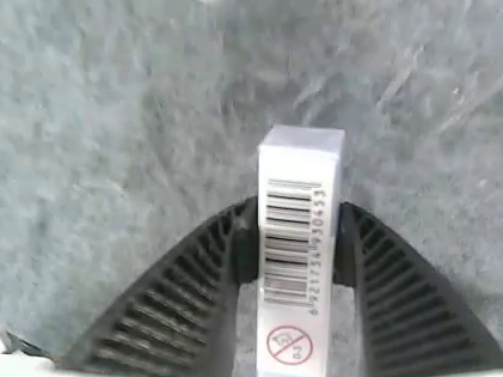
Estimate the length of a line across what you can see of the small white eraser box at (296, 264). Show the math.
Real span ~ 1.7 cm
Opposite edges: (258, 262), (332, 267)
Span in pixels = sqrt((332 - 258)**2 + (267 - 262)**2) = 74 px
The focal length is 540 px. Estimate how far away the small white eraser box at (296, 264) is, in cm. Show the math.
Depth = focal length * real span / span in pixels = 540 * 1.7 / 74 = 12.4 cm
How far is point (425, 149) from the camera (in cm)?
26.0
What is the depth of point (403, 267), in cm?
11.0
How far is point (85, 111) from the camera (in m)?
0.280
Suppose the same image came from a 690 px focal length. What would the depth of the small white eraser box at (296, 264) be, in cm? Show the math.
Depth = focal length * real span / span in pixels = 690 * 1.7 / 74 = 15.9 cm
